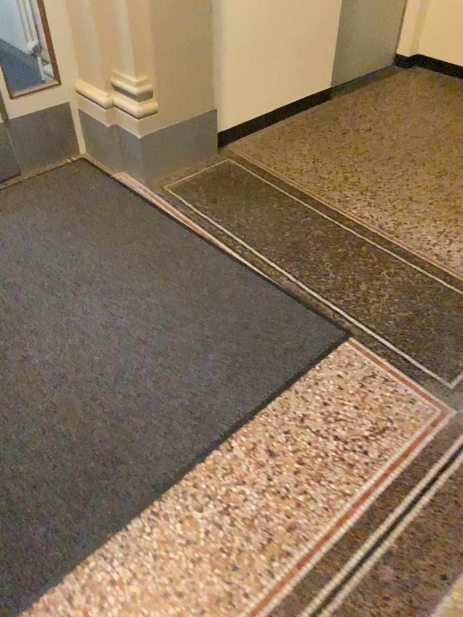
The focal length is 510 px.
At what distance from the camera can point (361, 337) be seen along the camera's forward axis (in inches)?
80.0

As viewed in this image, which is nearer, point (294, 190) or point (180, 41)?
point (180, 41)

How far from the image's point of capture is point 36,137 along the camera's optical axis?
9.34ft

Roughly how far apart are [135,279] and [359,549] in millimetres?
1395

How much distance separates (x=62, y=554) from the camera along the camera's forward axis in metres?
1.43

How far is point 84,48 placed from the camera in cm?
269

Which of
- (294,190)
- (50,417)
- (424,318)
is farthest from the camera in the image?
(294,190)

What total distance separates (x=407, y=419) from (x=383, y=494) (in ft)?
0.98

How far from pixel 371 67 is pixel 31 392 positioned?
3557 mm

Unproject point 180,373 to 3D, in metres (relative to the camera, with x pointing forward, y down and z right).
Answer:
(1.89, 0.27, -0.18)

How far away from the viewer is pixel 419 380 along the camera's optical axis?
1870mm

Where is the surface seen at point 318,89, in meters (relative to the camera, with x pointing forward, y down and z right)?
(3.52, -1.46, 0.60)

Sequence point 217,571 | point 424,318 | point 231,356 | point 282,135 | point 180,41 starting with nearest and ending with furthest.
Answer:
point 217,571
point 231,356
point 424,318
point 180,41
point 282,135

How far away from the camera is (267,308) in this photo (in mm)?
2145

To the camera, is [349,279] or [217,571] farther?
[349,279]

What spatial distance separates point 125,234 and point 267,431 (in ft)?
4.22

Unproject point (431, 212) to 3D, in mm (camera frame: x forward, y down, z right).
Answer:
(2680, -471, 1054)

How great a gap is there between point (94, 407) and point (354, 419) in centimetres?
90

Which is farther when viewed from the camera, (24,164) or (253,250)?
(24,164)

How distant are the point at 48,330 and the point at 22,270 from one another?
17.2 inches

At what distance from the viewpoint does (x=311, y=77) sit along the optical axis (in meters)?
3.43

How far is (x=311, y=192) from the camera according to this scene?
282 cm

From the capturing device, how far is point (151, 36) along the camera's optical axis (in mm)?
2471
